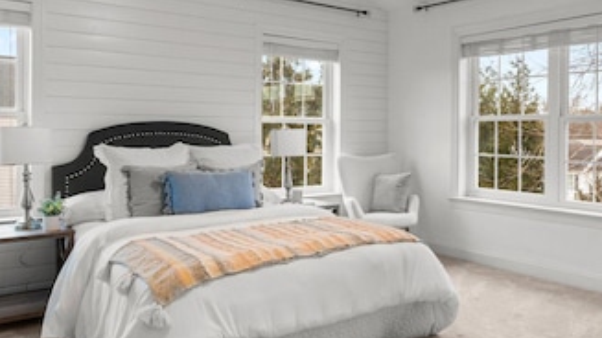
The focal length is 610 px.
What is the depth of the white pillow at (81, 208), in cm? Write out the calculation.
Edges: (63, 209), (106, 209)
Real size ≈ 27.4 cm
Size in pixels = 106 - 63 = 43 px
Distance from the camera = focal length · real size / size in pixels = 610 · 27.4 / 43 = 388.7 cm
